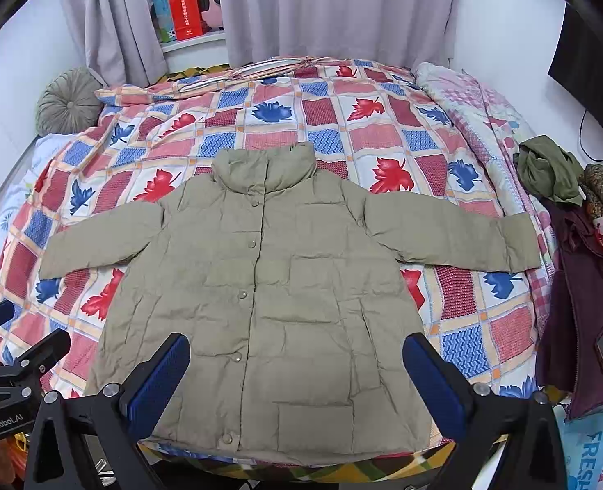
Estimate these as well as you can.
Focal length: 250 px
Verify: point (x=421, y=305) has smaller depth from the camera than the patchwork leaf-print quilt at pixel (x=343, y=119).
Answer:
Yes.
How far does the camera sit from point (x=297, y=63), in centimetres? Tell me briefly.
Answer:
Roughly 81.5 cm from the viewpoint.
How much distance separates the camera from the large khaki padded jacket at pixel (x=269, y=304), in centimetres? Tell me briefly.
Answer:
Looks like 38.7 cm.
